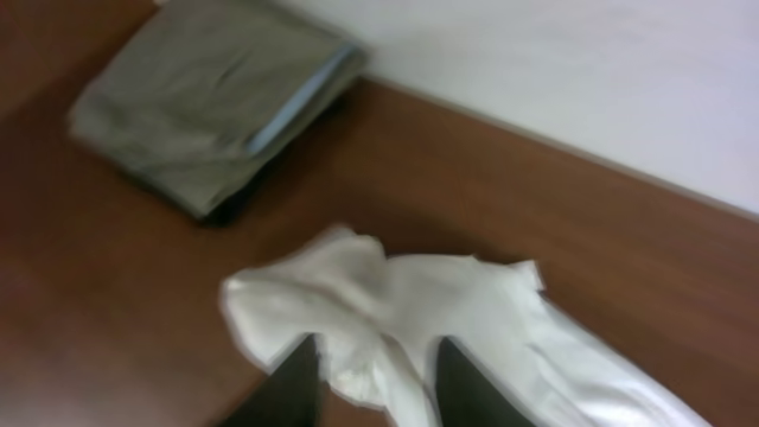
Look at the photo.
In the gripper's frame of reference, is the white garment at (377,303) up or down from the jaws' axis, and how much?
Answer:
Down 146 mm.
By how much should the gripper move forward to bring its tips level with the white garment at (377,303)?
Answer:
Roughly 209 mm.
